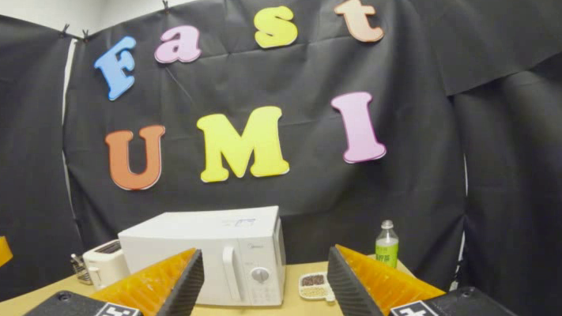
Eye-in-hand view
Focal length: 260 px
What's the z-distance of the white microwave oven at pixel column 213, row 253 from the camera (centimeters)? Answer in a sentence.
Measured from the camera, the white microwave oven at pixel column 213, row 253 is 52.1 centimeters away.
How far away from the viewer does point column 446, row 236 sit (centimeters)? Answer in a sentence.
Point column 446, row 236 sits 83.8 centimeters from the camera.
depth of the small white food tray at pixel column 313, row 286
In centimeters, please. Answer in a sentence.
Looking through the camera, the small white food tray at pixel column 313, row 286 is about 62.1 centimeters away.
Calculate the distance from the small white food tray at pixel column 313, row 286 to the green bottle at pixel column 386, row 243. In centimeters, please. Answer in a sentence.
A straight line from the small white food tray at pixel column 313, row 286 to the green bottle at pixel column 386, row 243 would be 24.1 centimeters long.
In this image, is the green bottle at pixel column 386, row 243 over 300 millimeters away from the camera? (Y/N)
Y
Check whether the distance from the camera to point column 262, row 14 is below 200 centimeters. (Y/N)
Y
